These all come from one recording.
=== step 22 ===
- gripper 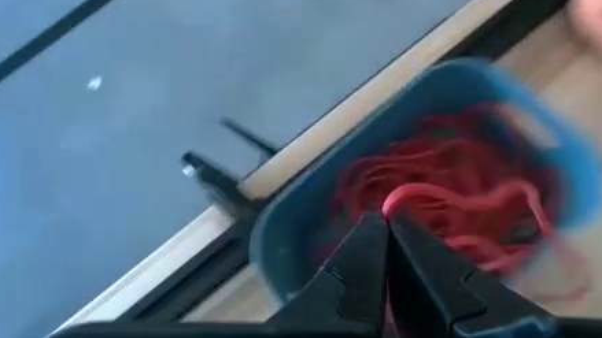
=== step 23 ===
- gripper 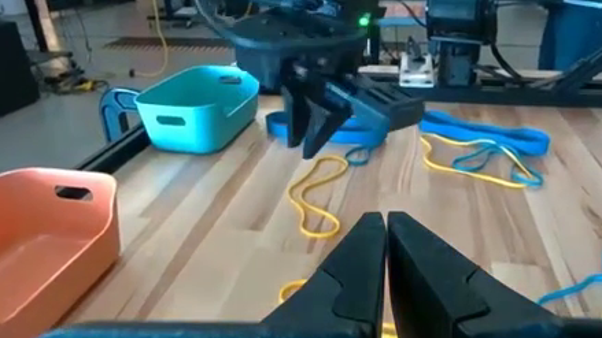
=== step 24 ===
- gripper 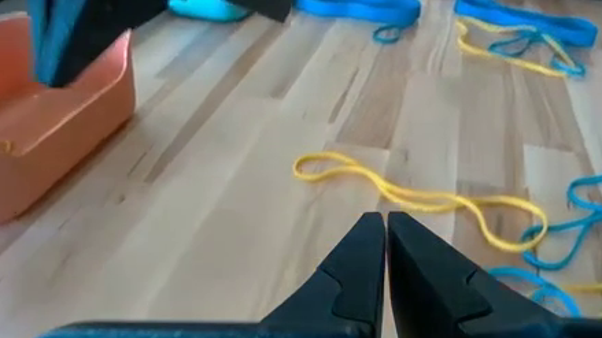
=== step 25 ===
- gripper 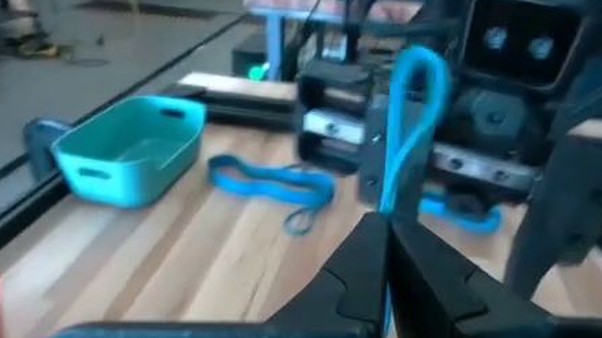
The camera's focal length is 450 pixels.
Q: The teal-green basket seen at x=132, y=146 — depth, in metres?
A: Its depth is about 0.561 meters.
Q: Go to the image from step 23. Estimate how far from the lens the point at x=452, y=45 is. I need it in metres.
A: I'd estimate 0.584 meters.
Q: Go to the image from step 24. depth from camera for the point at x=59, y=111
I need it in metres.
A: Roughly 0.332 meters.
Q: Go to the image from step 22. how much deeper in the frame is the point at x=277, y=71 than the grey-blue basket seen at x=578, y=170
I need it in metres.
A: Something like 1.124 meters.
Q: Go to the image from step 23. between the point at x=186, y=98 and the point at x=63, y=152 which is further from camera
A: It's the point at x=63, y=152.
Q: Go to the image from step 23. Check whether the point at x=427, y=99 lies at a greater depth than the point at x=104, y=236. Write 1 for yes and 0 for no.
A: 1
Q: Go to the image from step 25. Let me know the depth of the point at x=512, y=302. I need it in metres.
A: 0.061 meters from the camera.
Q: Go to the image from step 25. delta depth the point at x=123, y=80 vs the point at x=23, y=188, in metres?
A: The point at x=123, y=80 is farther by 1.115 meters.
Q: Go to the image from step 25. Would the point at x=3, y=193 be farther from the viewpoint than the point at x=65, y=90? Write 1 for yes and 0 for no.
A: 0
